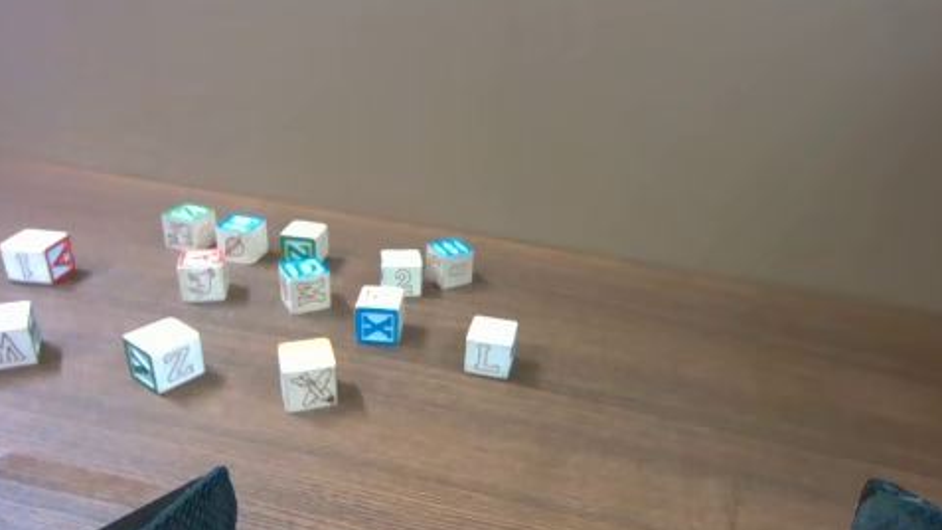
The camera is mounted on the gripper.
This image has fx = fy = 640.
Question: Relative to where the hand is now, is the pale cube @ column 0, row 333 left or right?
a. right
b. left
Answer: b. left

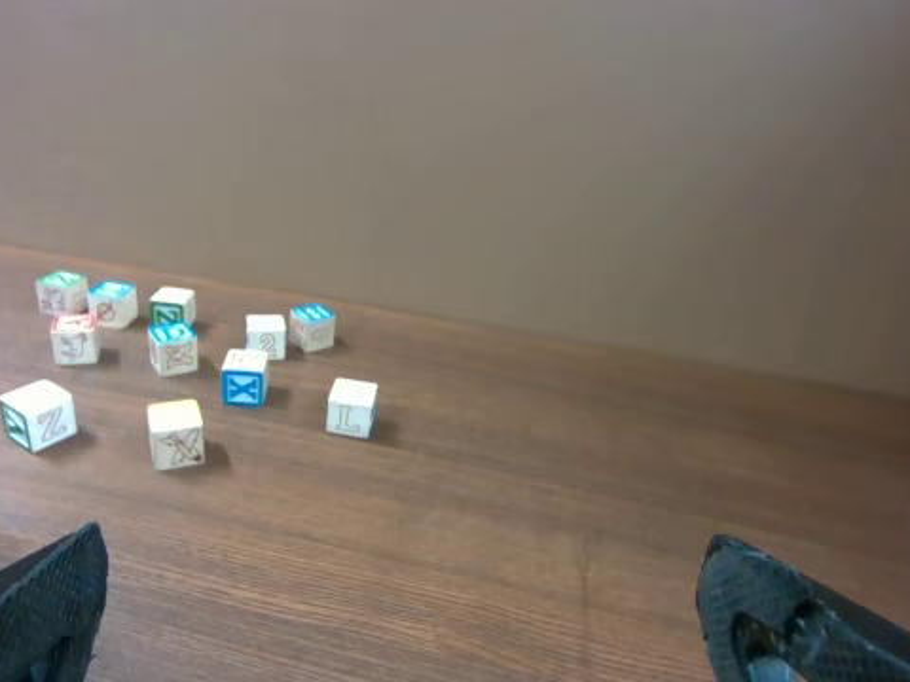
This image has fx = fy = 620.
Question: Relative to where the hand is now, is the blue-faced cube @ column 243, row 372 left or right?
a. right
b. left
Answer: b. left

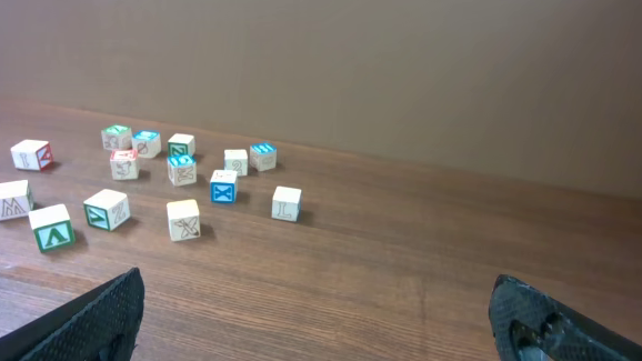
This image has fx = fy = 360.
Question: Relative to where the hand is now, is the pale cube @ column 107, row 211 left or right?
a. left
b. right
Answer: a. left

